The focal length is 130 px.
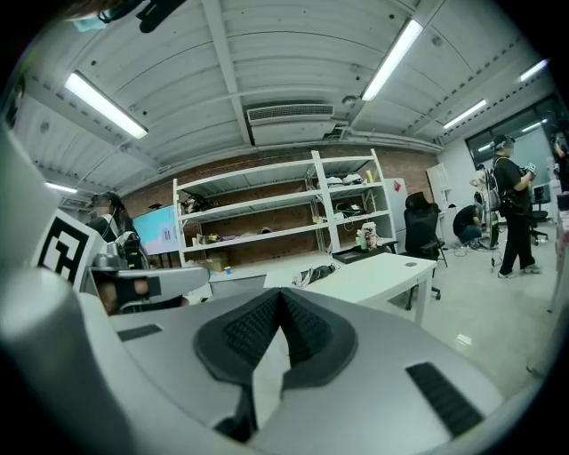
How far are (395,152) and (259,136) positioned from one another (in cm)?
319.9

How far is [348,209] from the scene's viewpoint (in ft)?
5.732

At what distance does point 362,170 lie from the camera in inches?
93.69

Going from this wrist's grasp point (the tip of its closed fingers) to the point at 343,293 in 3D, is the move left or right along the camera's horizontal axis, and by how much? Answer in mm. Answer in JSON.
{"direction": "right", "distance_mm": 230}

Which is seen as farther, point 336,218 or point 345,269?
point 336,218

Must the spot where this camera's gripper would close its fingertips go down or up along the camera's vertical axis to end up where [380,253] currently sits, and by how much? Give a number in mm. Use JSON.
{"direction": "down", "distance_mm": 148}

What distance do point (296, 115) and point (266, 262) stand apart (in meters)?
2.195

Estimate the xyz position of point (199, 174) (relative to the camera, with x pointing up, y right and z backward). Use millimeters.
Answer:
(919, -1600, -2197)

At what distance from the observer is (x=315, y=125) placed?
1.823 meters

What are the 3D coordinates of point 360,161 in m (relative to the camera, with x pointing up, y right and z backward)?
(0.941, 1.150, -1.763)

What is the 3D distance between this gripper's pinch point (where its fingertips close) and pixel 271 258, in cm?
213.1

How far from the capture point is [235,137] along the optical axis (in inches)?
84.18

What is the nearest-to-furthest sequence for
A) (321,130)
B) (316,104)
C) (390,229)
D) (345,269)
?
1. (345,269)
2. (316,104)
3. (390,229)
4. (321,130)

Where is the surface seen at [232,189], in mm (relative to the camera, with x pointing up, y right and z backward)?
(563, -870, -2120)

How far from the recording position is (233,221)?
7.112 ft

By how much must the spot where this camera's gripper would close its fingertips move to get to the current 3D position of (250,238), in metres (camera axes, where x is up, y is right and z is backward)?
(-0.127, -0.395, -1.431)

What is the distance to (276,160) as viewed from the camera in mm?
2289

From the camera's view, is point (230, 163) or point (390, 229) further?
point (230, 163)

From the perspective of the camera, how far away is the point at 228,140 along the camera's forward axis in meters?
2.185

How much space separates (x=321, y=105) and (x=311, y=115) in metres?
0.216

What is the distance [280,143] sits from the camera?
2.160m

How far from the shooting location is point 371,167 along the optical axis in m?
2.395

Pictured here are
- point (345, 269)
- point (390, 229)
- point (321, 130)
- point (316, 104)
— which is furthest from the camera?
point (321, 130)

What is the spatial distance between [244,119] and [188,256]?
245.0cm

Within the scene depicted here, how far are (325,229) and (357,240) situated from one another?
2.159 ft

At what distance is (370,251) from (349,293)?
0.514m
